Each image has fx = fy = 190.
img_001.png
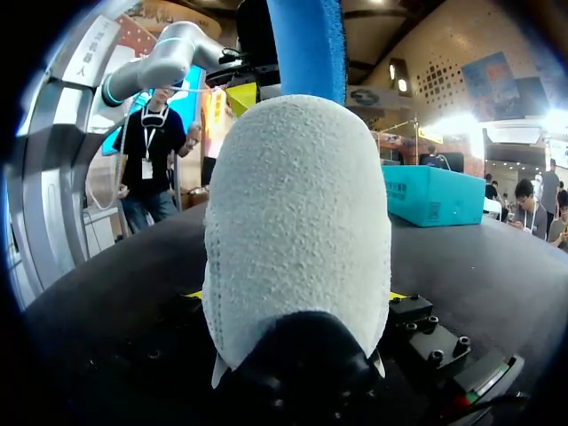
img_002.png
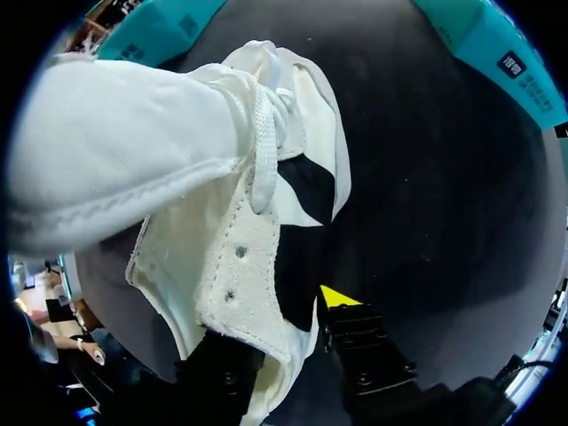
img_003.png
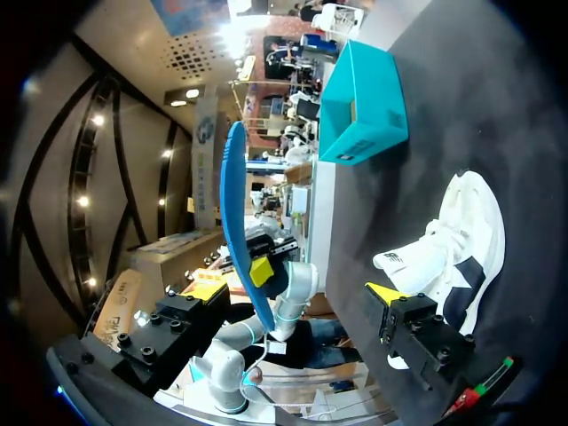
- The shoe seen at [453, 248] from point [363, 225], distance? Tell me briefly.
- Around 44 cm.
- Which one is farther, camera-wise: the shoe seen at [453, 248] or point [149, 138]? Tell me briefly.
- Point [149, 138], by depth.
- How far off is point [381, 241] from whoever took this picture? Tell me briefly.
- Approximately 48 cm.
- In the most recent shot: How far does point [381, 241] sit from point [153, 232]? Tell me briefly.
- Roughly 730 cm in a straight line.
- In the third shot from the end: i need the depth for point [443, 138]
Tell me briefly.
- It's 393 cm away.
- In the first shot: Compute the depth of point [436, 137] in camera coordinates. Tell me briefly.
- It's about 405 cm away.
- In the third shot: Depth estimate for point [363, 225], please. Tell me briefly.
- The depth is 60 cm.
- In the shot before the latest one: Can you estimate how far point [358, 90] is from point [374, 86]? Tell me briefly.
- About 2 cm apart.
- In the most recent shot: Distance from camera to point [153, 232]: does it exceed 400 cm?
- Yes.
